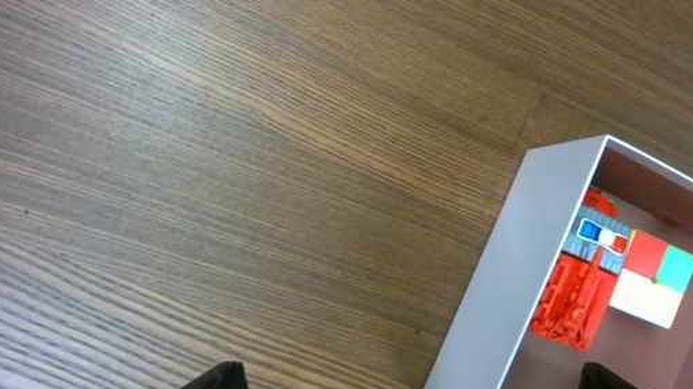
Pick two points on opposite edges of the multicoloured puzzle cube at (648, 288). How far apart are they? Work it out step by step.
Actual span ≈ 4.8 cm
Endpoints: (637, 317), (666, 244)
Span in the image = sqrt((666 - 637)^2 + (317 - 244)^2) = 79 px
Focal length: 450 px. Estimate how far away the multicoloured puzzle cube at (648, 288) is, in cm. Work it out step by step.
Distance from the camera = focal length * actual span / span in the image = 450 * 4.8 / 79 = 27.3 cm
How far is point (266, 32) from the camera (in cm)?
27.0
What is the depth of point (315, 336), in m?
0.29
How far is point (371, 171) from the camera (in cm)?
28.8
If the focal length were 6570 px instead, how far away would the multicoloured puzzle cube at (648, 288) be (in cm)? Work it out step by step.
Distance from the camera = focal length * actual span / span in the image = 6570 * 4.8 / 79 = 399.2 cm
